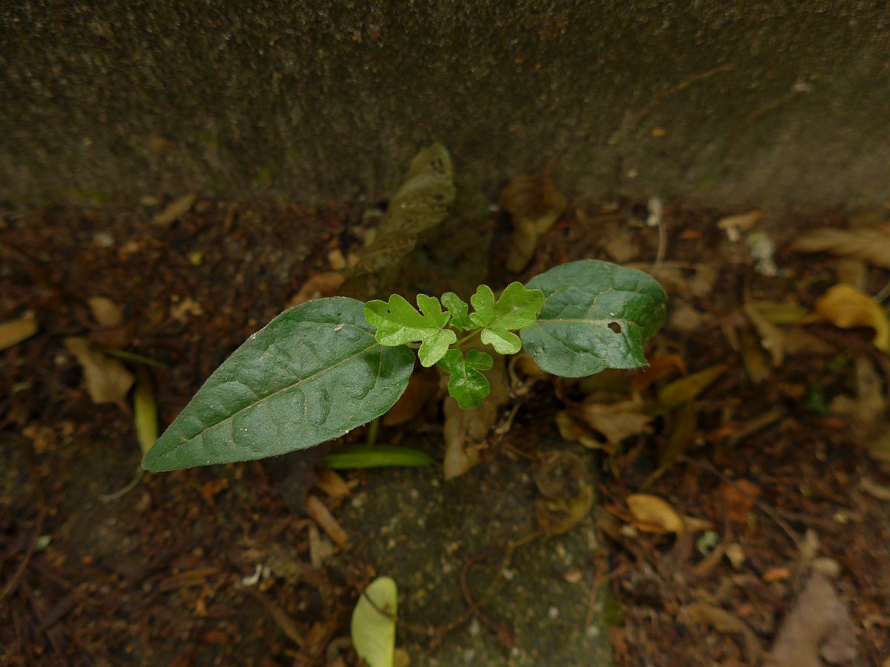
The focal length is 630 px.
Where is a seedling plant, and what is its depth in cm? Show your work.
Position in the image: (381, 345)
Opposite edges: (146, 455), (662, 292)
Size in the image = √((662 - 146)² + (455 - 292)²) = 541 px
Actual size ≈ 12.4 cm
Depth = focal length × actual size / size in the image = 630 × 12.4 / 541 = 14.4 cm
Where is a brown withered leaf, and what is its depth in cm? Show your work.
Position in the image: (472, 422)
Opposite edges: (445, 477), (504, 357)
Size in the image = √((504 - 445)² + (477 - 357)²) = 134 px
Actual size ≈ 3.9 cm
Depth = focal length × actual size / size in the image = 630 × 3.9 / 134 = 18.3 cm
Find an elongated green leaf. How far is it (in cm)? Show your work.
Position in the image: (286, 387)
Opposite edges: (142, 459), (404, 347)
Size in the image = √((404 - 142)² + (459 - 347)²) = 285 px
Actual size ≈ 6.3 cm
Depth = focal length × actual size / size in the image = 630 × 6.3 / 285 = 13.9 cm
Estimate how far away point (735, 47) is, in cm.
18.2
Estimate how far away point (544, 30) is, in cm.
17.3
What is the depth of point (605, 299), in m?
0.156
